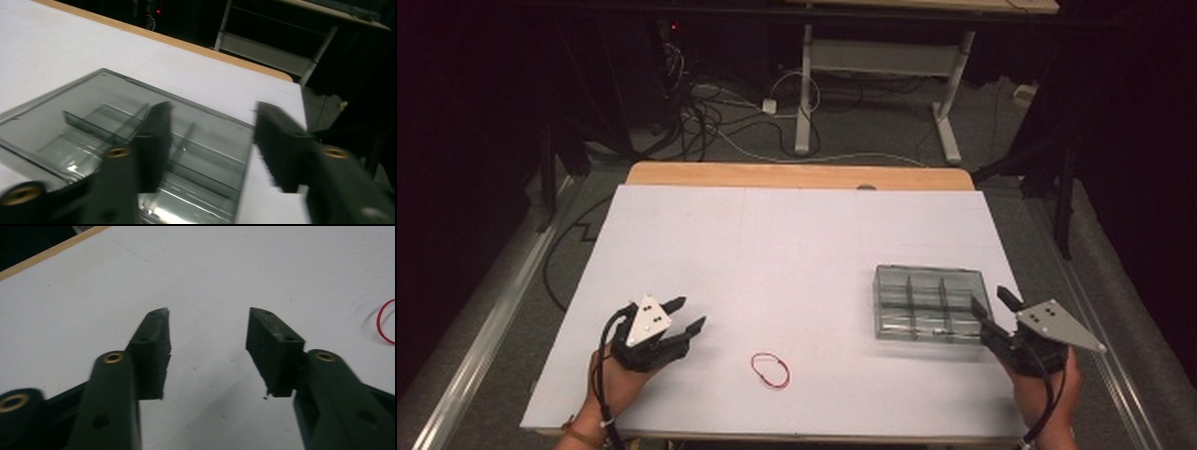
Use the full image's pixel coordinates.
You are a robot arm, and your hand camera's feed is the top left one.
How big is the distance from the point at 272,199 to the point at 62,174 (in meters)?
0.196

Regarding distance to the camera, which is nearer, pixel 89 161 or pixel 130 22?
pixel 89 161

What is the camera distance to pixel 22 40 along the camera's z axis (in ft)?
1.121

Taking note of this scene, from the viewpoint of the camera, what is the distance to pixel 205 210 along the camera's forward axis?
0.176 meters

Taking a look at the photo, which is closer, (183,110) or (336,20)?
(183,110)

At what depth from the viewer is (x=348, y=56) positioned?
5.078 feet

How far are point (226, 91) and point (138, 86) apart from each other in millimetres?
141

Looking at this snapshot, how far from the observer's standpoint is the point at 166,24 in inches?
77.47

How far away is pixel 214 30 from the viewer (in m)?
1.639

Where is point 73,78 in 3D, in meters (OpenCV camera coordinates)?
(-0.176, -0.048, 0.287)

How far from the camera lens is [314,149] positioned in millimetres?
70

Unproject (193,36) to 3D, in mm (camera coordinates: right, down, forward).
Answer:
(-31, -636, 1715)

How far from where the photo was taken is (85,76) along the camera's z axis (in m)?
0.295

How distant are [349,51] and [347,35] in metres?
0.133

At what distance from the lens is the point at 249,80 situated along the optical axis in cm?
38.9

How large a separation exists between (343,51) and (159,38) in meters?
1.548

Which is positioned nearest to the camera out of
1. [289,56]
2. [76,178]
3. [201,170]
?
[76,178]
